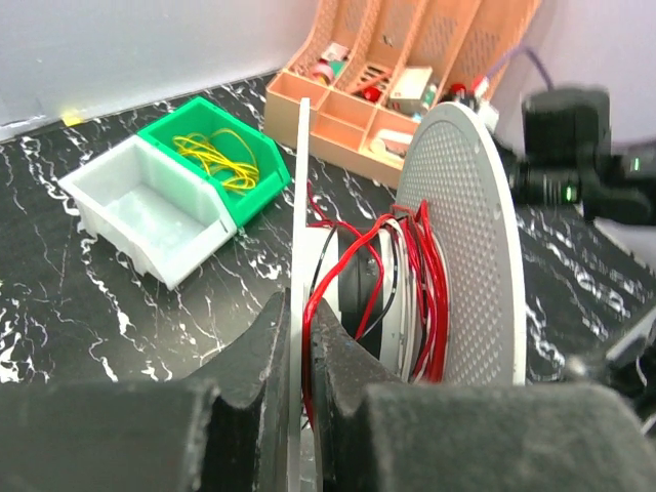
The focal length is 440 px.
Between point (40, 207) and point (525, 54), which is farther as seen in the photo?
point (525, 54)

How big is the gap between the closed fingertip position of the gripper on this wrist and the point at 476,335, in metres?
0.06

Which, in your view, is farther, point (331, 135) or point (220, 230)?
point (331, 135)

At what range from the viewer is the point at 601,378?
22.56 inches

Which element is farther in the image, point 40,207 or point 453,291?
point 40,207

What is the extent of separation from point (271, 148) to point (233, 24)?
0.29 m

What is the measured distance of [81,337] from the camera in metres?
0.48

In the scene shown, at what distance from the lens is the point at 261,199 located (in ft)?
2.00

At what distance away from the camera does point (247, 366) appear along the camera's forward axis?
0.08 m

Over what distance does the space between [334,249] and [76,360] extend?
434 millimetres

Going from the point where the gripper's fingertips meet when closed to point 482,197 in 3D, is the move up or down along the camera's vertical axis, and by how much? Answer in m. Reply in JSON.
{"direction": "up", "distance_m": 0.035}

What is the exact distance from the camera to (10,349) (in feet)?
1.51

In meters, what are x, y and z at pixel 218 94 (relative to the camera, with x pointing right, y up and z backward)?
(-0.194, 0.269, -0.780)

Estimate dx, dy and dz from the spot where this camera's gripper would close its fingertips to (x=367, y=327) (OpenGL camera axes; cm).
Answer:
(2.5, -1.2, -2.1)

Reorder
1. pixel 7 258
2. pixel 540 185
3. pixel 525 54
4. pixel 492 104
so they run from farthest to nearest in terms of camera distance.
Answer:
1. pixel 492 104
2. pixel 525 54
3. pixel 7 258
4. pixel 540 185

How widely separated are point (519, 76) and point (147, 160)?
65.6cm

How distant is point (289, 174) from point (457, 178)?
542 millimetres

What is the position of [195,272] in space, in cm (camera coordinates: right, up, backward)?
(-17.1, -3.4, -56.2)

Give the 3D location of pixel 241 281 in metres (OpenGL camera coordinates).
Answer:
(-0.112, -0.046, -0.568)

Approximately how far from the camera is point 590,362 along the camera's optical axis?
0.60 meters

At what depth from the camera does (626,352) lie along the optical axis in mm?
610

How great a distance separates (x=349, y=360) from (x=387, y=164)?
62.8 cm

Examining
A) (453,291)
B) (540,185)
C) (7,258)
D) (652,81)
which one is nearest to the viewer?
(453,291)

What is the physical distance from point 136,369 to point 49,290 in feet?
0.49

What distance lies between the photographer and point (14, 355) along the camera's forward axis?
457 millimetres

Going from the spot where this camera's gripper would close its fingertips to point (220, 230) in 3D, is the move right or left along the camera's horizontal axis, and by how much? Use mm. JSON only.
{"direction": "left", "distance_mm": 127}

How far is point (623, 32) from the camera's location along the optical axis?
0.67 metres
